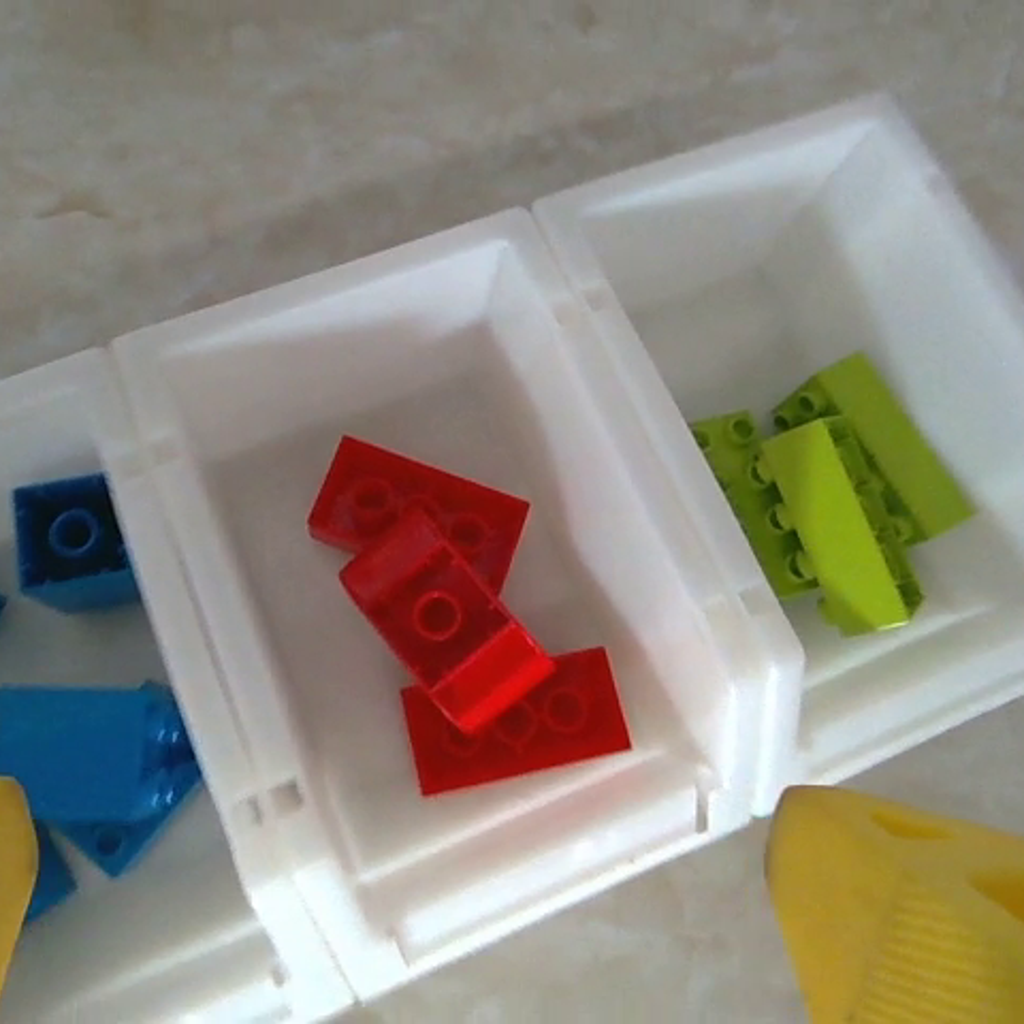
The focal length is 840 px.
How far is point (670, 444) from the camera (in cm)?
21.6
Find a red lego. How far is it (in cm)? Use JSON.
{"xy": [570, 720], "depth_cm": 25.0}
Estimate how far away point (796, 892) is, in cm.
8.6
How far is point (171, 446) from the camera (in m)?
0.211
